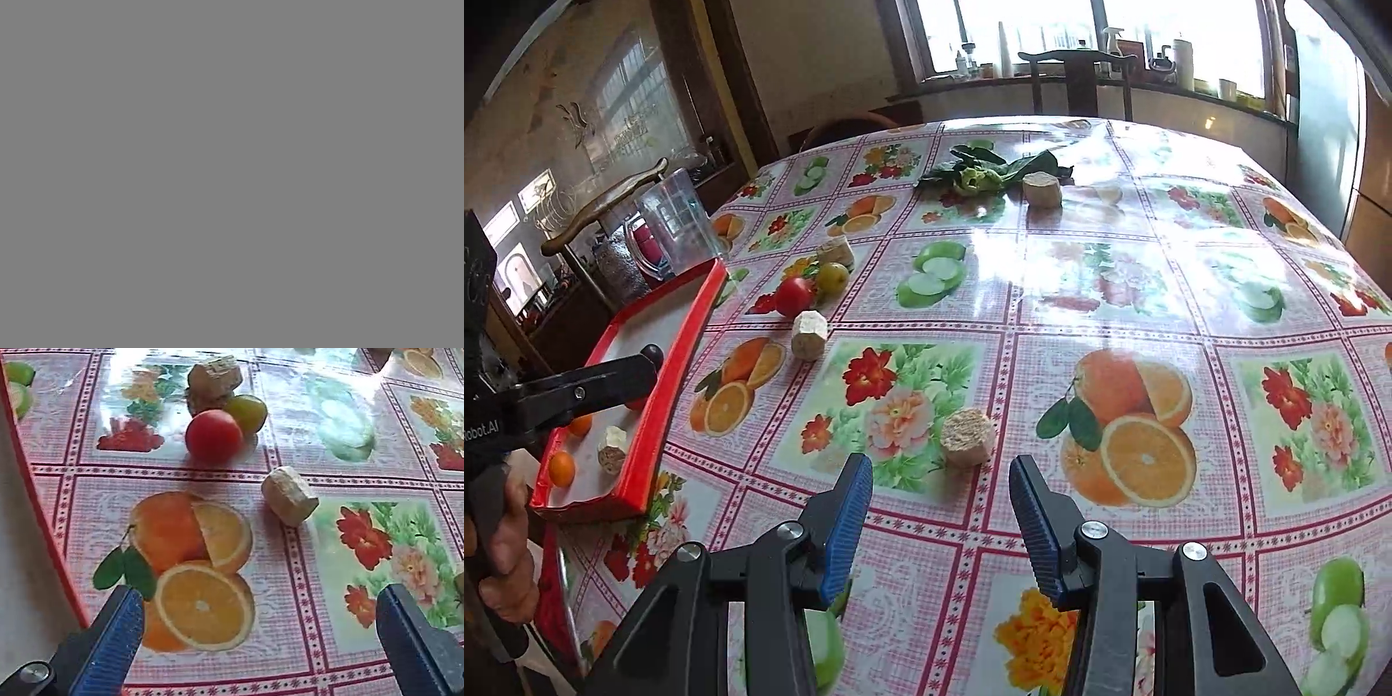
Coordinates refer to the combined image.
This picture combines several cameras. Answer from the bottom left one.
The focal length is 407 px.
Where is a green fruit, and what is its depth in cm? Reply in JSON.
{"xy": [248, 411], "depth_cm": 25.2}
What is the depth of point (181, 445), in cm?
24.7
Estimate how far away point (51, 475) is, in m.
0.210
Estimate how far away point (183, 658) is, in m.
0.167
